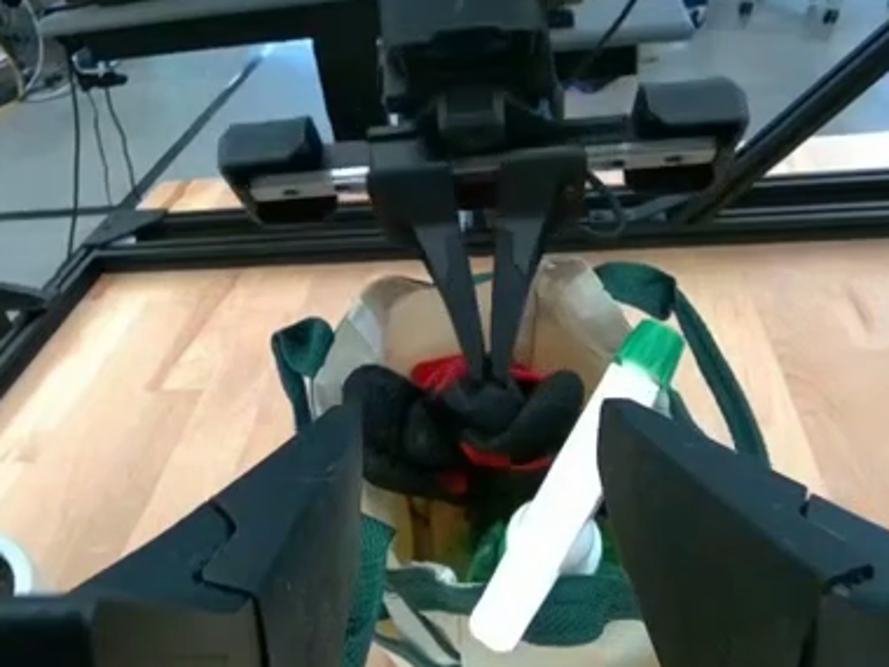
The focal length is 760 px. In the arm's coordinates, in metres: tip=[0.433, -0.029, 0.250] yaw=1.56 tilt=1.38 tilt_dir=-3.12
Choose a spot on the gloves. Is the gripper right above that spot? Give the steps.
Gloves: pixel (480, 394)
Spot straight below the gripper: below the picture
Gap right in the picture ≈ 0.004 m
Gap up in the picture ≈ 0.116 m
Picture right, in the arm's axes = (cos(yaw), sin(yaw)) = (cos(1.56), sin(1.56)) = (0.011, 1.000)
Picture up, in the arm's axes = (-sin(yaw), cos(yaw)) = (-1.000, 0.011)
Move = gap right · picture right + gap up · picture up = 0.004 · (0.011, 1.000) + 0.116 · (-1.000, 0.011) = (-0.116, 0.005) m
Target = tip + move = (0.433, -0.029) + (-0.116, 0.005) = (0.317, -0.024) m
Distance to move = √((-0.116)² + 0.005²) = 0.116 m
Lined up (within 0.02 m)? 0.116 ≥ 0.02, so no
